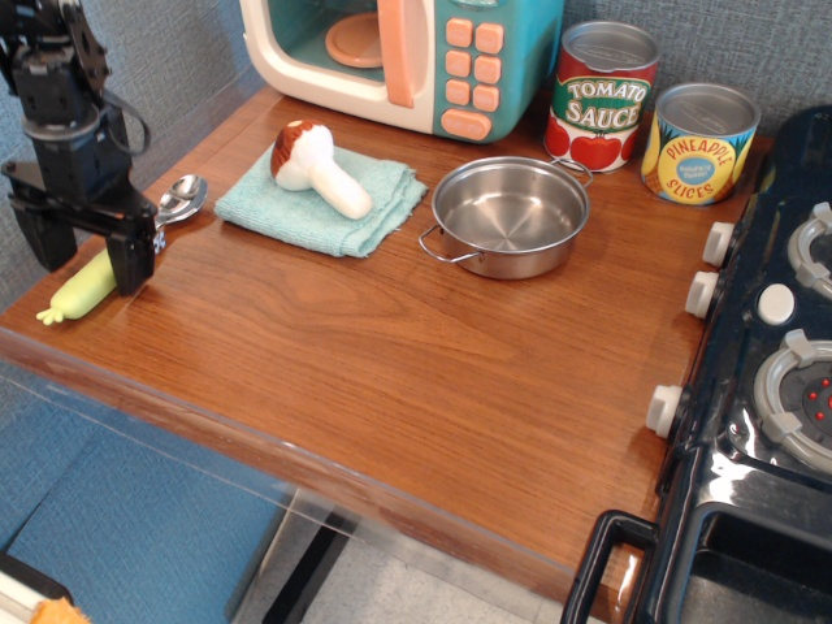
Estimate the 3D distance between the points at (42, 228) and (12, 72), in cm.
11.0
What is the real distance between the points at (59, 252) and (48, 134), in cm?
10.8
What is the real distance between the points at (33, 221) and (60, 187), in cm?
4.0
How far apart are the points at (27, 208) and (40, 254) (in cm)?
3.3
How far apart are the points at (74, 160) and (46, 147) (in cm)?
1.7
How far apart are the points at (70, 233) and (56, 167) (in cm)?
7.9
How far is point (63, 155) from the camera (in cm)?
43.0
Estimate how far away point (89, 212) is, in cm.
47.2
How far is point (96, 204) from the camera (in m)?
0.448
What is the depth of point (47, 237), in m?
0.488
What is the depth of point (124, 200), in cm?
45.3
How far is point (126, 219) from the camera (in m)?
0.458
